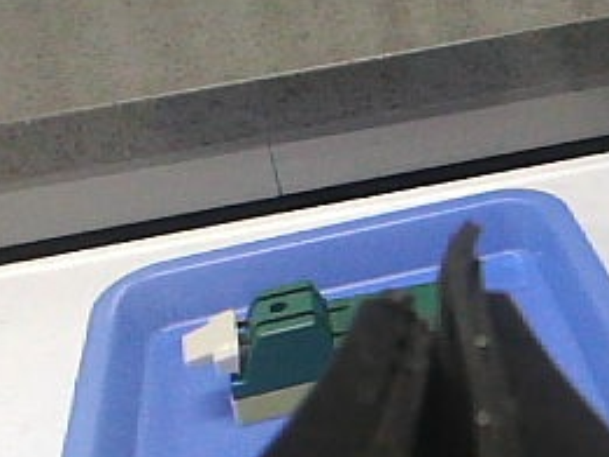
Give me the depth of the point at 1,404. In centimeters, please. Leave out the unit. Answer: 62.9
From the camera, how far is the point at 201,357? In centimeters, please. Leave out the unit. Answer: 55.5
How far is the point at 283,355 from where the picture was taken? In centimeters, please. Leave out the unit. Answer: 54.8
